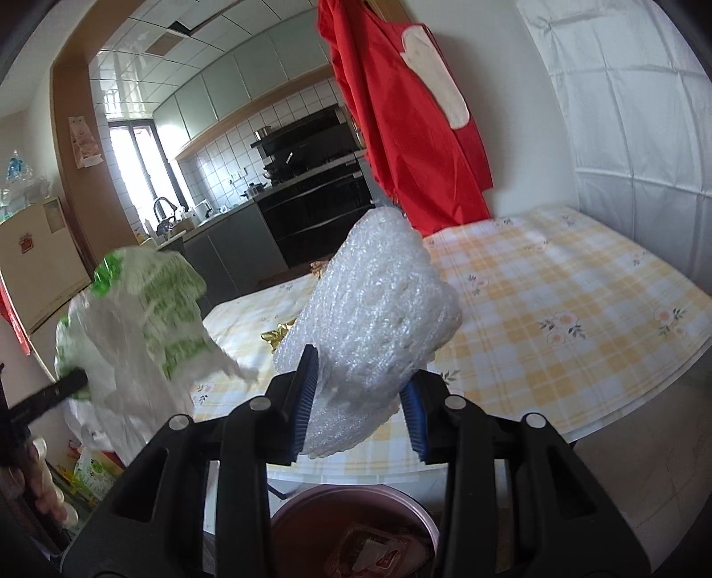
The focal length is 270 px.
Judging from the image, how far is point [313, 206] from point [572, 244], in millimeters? about 1947 millimeters
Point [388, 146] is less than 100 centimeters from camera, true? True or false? true
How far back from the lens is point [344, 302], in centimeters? about 12.7 centimeters
